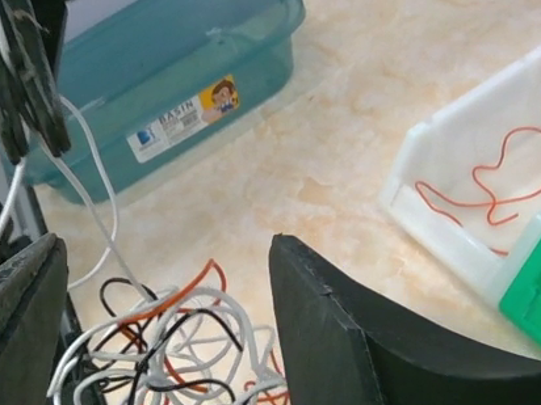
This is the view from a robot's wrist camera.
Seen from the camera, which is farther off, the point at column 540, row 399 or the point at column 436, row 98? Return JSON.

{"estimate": "point at column 436, row 98"}

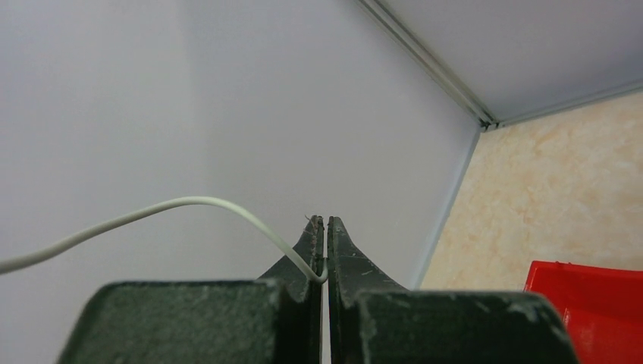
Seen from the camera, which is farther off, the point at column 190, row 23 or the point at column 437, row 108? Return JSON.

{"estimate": "point at column 437, row 108"}

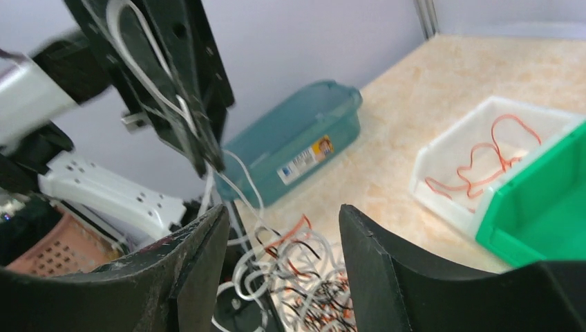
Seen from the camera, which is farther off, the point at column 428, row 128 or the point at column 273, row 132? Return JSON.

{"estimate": "point at column 273, row 132"}

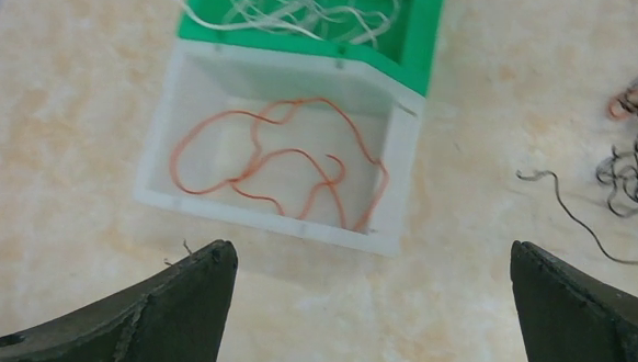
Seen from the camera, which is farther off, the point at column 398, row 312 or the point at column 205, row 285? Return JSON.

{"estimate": "point at column 398, row 312"}

